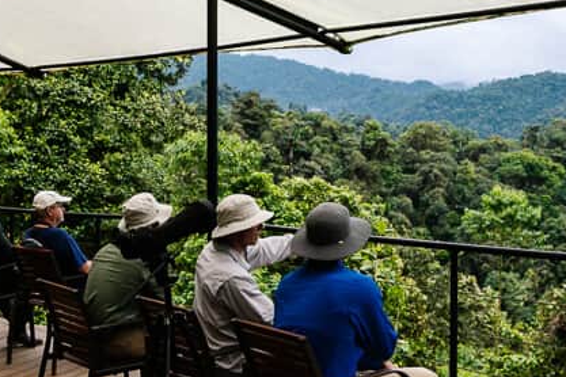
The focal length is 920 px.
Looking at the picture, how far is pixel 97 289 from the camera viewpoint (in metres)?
4.11

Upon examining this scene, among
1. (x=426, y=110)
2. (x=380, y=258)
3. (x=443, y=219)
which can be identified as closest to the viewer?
(x=380, y=258)

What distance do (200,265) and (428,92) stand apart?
28910 mm

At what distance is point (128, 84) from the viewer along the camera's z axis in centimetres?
1906

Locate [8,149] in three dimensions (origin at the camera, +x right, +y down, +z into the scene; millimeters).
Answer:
(-5091, -733, 17055)

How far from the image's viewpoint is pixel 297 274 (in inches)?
125

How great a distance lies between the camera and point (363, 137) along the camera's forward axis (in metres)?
24.1

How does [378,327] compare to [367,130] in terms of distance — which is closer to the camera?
[378,327]

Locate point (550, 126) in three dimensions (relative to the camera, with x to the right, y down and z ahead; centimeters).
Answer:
(689, -160, 2350)

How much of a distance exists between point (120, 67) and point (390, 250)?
722cm

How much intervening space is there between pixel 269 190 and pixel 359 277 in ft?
44.9

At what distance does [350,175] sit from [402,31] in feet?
58.5

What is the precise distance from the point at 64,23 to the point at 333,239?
4125 mm

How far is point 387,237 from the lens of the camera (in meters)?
4.42

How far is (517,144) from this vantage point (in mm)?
23625

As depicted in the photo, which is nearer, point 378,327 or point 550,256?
point 378,327

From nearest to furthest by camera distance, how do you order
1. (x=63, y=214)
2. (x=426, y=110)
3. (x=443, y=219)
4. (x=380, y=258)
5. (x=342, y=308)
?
(x=342, y=308)
(x=63, y=214)
(x=380, y=258)
(x=443, y=219)
(x=426, y=110)

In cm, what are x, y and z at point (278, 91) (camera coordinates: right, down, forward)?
(-16, -386, 3605)

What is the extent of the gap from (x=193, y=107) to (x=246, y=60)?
15.0 meters

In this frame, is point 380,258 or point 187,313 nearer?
point 187,313

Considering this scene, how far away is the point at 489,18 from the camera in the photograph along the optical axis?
5.00m

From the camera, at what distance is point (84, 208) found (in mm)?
17900

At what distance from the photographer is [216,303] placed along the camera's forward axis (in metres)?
3.53
